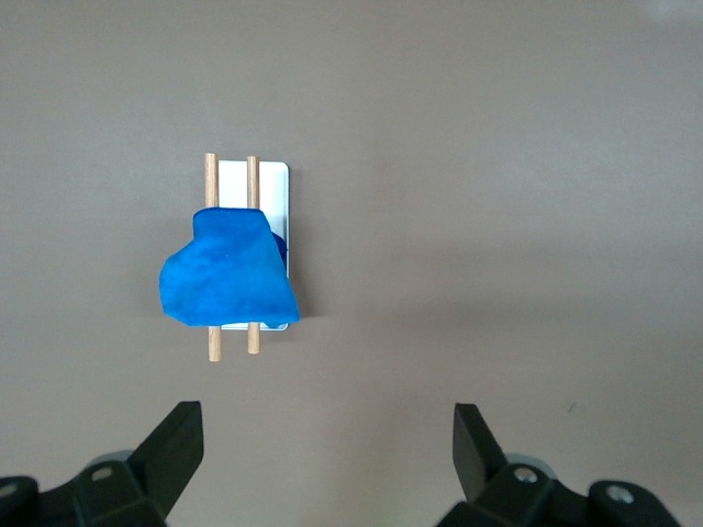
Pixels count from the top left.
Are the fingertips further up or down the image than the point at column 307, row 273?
Down.

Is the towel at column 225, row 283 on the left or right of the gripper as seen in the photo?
Left.

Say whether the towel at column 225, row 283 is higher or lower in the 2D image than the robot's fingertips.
Higher.

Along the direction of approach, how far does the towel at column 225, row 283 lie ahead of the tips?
Approximately 12.4 inches.

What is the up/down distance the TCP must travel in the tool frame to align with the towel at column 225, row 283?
0.7 inches up.

